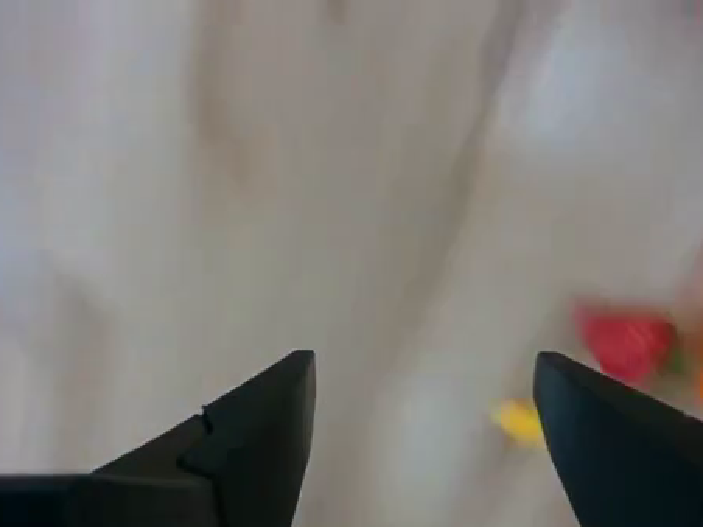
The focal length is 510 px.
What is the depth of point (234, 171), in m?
0.219
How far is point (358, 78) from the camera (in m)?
0.201
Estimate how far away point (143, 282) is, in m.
0.242
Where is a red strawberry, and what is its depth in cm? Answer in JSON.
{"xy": [627, 335], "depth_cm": 20.6}
